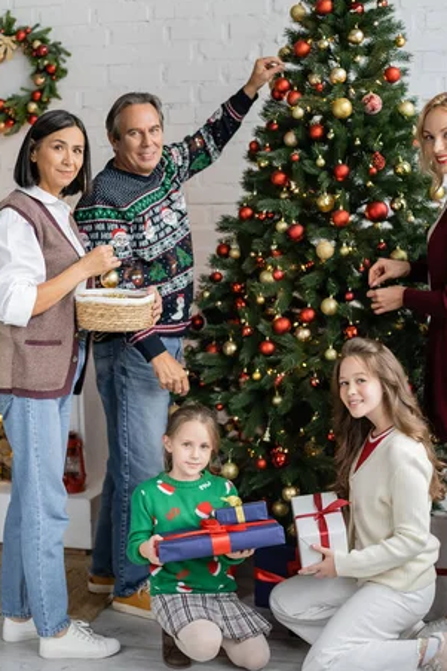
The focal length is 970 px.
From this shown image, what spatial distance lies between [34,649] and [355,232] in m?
1.69

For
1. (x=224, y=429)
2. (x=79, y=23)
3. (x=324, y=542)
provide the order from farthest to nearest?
(x=79, y=23) → (x=224, y=429) → (x=324, y=542)

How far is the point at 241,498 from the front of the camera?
10.8ft

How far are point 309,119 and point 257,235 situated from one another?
419 millimetres

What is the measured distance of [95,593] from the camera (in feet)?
11.9

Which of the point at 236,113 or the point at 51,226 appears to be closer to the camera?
the point at 51,226

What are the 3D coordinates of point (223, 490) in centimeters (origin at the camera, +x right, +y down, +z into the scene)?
(0, 49, 306)

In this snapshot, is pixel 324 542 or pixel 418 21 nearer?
pixel 324 542

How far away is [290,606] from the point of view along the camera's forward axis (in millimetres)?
3003

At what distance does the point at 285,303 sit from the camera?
10.0 ft

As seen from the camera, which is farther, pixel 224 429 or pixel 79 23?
pixel 79 23

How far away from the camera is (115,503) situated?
11.3 ft

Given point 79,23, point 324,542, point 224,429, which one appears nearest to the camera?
point 324,542

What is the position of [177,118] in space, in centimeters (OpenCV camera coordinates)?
(-20, -92, 411)

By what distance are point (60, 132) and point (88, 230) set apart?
1.33 ft

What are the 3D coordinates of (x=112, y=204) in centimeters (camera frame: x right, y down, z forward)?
(-37, -43, 318)

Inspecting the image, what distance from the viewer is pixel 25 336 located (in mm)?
2895

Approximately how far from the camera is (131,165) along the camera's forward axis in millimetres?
3235

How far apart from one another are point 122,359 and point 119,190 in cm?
57

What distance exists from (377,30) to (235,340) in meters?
1.10

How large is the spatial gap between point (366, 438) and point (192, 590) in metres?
0.72

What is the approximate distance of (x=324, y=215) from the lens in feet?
10.2

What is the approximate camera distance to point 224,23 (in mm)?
4001
